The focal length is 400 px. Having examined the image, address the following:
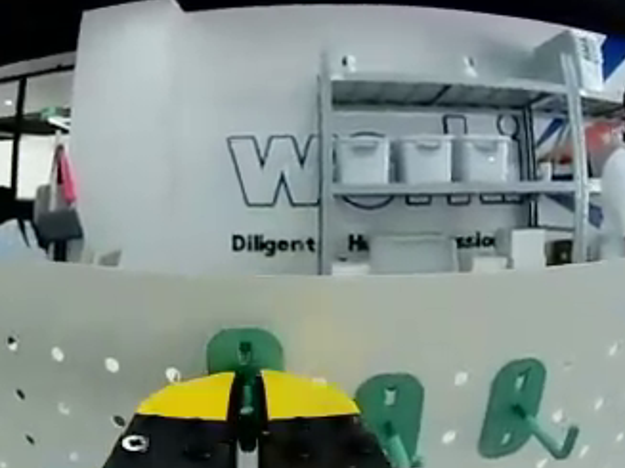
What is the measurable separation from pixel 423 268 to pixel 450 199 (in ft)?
2.049

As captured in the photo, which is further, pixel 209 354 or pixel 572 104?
pixel 572 104

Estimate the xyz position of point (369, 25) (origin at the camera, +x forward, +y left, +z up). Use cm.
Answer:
(250.6, -43.8, 140.8)

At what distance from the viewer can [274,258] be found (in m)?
2.576

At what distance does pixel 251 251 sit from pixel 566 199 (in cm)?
223.6

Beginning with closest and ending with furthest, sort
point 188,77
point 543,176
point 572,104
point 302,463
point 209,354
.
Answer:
1. point 302,463
2. point 209,354
3. point 572,104
4. point 543,176
5. point 188,77

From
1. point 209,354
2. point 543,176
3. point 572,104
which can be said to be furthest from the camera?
point 543,176

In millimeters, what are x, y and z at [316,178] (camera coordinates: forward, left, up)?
(2550, -26, 349)

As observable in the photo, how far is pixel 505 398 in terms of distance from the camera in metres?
0.136

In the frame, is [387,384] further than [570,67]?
No

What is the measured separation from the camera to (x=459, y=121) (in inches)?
100.86

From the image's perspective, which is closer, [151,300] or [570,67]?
[151,300]

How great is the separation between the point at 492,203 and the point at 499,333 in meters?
2.645

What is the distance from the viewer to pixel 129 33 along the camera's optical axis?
2.256 metres

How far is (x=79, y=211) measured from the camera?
2.301 meters

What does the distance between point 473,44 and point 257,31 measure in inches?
61.32

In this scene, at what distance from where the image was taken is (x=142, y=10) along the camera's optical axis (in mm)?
2253

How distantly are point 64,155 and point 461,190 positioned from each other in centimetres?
230.5

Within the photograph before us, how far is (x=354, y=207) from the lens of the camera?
2494 mm

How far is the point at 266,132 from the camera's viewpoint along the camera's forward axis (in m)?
2.518

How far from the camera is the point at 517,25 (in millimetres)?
2531

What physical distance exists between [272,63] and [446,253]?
161.4 cm

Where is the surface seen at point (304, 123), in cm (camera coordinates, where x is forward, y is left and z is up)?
(252.3, 4.0, 70.5)
